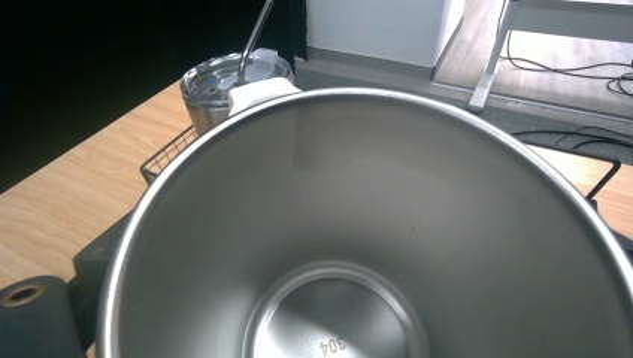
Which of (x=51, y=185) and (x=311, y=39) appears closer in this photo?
(x=51, y=185)

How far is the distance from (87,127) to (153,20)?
1.580 ft

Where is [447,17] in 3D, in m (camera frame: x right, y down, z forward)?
(0.687, -0.846, 1.689)

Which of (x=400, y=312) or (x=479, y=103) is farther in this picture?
(x=479, y=103)

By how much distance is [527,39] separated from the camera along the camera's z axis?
2048mm

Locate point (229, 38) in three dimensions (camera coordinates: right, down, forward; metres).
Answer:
(-0.393, -0.638, 1.466)

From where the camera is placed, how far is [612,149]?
132.1cm

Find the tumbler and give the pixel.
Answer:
[226,84]

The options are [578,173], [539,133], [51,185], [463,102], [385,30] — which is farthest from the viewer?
[385,30]

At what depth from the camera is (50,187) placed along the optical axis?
421 millimetres

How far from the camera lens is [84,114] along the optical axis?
1.113 meters

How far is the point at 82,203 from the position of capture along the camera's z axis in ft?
1.295

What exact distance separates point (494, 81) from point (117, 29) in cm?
177.3

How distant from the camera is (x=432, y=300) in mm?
98

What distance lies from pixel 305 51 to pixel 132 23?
3.521 ft

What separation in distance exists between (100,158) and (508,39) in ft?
7.867

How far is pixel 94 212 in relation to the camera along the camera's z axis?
38.3cm

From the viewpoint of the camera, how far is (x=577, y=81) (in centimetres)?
168.6
